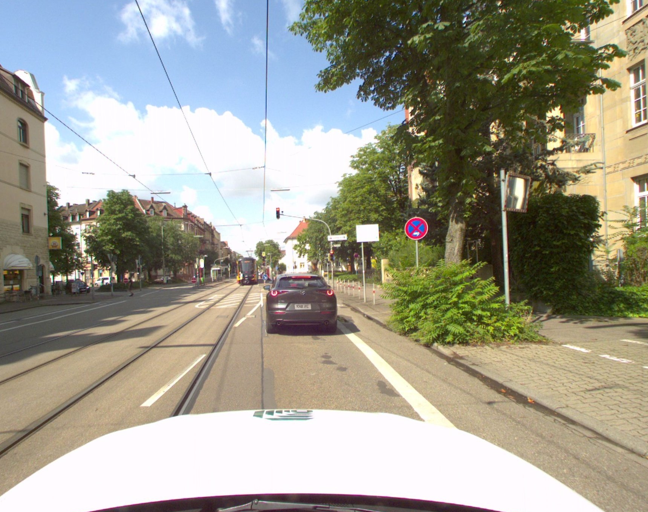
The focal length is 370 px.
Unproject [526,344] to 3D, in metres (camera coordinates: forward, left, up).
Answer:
(7.21, -3.65, -1.62)

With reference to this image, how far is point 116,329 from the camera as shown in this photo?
10103 millimetres

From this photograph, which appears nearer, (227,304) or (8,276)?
(227,304)

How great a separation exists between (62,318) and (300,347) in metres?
13.1

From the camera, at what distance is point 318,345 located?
7.71 meters

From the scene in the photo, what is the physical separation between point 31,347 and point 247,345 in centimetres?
510

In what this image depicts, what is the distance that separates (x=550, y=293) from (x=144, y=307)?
17041 mm

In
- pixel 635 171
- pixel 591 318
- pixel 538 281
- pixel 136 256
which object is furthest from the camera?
pixel 136 256

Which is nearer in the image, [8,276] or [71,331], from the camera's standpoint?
[71,331]

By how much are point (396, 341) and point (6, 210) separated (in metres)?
29.4

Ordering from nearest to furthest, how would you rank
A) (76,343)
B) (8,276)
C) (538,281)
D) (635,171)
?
1. (76,343)
2. (538,281)
3. (635,171)
4. (8,276)

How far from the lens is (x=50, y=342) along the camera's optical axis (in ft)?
26.8

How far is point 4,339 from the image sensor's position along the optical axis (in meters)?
9.02

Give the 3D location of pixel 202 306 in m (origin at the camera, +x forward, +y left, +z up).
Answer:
(16.75, 5.86, -2.38)

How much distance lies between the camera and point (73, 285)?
31115 millimetres

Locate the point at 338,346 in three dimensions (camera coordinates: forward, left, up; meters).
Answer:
(7.41, -0.24, -1.82)

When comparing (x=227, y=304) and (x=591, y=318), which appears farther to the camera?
(x=227, y=304)

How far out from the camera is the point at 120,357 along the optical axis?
6.41 m

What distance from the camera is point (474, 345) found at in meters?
7.33

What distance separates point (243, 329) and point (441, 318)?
15.9ft

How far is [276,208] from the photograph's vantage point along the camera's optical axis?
28218 millimetres

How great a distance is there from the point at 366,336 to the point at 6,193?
28.9 meters

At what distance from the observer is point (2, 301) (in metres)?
22.6
